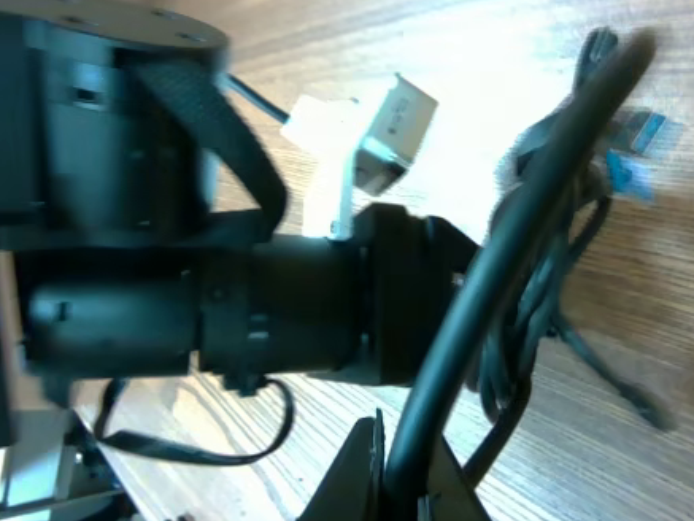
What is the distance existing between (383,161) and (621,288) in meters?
0.131

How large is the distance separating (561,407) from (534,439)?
0.078 feet

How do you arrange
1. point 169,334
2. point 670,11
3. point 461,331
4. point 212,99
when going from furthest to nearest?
point 670,11 → point 169,334 → point 212,99 → point 461,331

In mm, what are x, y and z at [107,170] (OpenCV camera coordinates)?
(-63, -24, 143)

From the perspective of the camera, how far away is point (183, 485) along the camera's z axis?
0.563m

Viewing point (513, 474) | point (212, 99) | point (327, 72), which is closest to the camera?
point (212, 99)

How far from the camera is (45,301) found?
0.161 meters

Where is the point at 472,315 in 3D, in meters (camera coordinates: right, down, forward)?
(0.017, 0.007, 0.067)

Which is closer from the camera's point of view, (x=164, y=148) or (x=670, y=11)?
(x=164, y=148)

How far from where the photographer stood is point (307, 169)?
1.442 feet

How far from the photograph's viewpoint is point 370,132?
0.659 feet

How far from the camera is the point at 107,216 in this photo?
149 millimetres

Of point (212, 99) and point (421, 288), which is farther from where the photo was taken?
point (421, 288)

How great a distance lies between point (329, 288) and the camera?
0.602ft

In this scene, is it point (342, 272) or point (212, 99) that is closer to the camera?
point (212, 99)

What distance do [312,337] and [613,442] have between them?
159 millimetres

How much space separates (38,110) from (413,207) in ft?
0.784

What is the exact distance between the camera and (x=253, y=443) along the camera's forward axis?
0.466 m

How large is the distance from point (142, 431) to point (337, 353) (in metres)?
0.558

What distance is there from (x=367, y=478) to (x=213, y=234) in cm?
12.2

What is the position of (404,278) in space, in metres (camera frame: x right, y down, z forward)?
(0.021, 0.006, 0.183)

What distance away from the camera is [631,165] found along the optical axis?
0.766ft

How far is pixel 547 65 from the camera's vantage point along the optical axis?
274 mm
